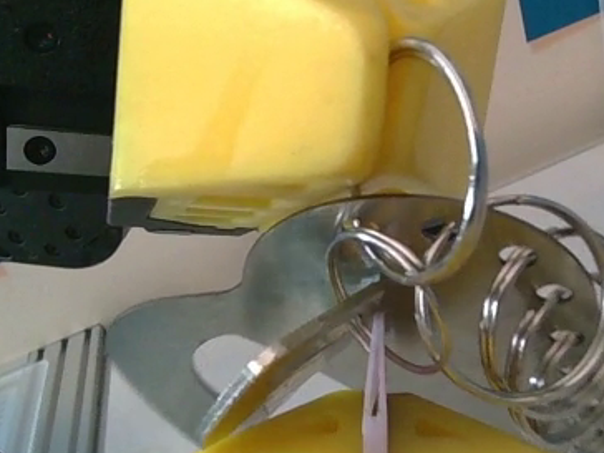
pre-approach fingertip alignment for the key at <375, 412> ... Left: 0 cm, up: 2 cm
